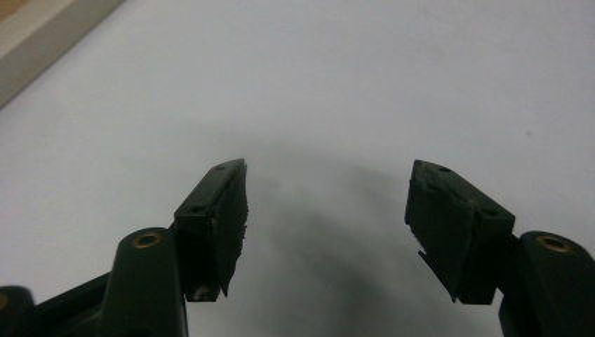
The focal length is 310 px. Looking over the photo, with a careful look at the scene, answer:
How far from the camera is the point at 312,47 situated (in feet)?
0.650

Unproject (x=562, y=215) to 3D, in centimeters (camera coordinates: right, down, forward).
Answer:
(12.7, 2.3, 14.5)

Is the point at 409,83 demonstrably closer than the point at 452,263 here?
No

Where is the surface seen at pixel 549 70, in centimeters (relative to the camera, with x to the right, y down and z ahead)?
(15.7, -6.0, 18.8)

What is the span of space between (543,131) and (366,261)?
0.126 meters

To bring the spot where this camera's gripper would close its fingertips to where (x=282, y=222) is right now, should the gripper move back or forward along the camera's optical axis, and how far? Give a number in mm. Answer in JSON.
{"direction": "forward", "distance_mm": 32}

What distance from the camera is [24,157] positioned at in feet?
0.529

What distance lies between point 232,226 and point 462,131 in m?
0.142

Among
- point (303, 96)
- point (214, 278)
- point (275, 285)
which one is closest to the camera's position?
point (214, 278)

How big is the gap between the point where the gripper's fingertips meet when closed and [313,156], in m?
0.050

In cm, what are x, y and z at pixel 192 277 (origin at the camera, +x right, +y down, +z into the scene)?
(-2.5, 2.7, 7.4)

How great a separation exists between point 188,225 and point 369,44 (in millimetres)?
175

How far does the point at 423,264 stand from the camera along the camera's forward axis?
135mm

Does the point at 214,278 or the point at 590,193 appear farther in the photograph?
the point at 590,193

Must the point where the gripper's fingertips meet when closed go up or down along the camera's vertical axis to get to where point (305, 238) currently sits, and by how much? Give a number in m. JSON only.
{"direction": "down", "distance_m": 0.026}

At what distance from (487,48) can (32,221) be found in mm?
276

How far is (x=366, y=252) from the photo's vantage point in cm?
13.7

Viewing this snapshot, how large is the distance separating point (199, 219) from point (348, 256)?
0.085 metres

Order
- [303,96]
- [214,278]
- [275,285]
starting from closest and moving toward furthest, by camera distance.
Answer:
[214,278] → [275,285] → [303,96]

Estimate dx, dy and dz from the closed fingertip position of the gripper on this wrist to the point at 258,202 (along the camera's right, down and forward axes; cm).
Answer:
(-2.7, 1.0, 3.6)

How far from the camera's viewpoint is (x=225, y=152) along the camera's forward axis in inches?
6.37

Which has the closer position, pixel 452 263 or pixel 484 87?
pixel 452 263

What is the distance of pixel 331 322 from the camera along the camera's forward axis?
4.89 inches

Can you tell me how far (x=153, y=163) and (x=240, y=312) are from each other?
0.287 feet

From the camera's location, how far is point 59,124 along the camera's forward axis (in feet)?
0.562

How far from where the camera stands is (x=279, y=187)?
0.152m

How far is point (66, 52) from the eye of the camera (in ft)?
0.653
